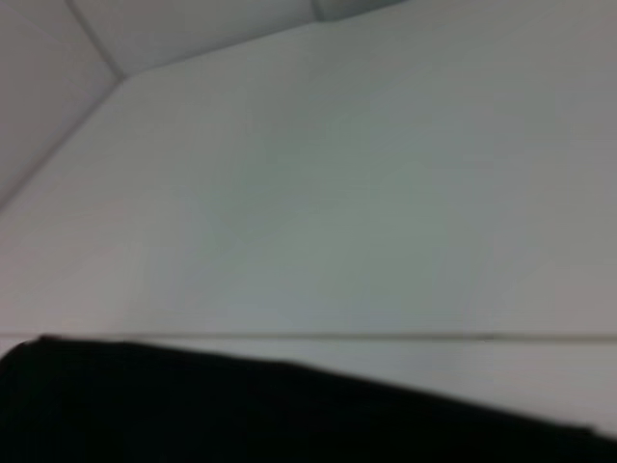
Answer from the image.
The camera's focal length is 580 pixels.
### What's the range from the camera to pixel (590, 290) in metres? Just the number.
0.346

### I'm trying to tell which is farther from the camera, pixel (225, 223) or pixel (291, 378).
pixel (225, 223)

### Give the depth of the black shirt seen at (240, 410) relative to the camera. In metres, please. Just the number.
0.381

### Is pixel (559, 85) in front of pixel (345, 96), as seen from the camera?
Yes.

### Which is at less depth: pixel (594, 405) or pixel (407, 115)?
pixel (594, 405)

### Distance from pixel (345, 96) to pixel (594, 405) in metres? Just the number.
0.457

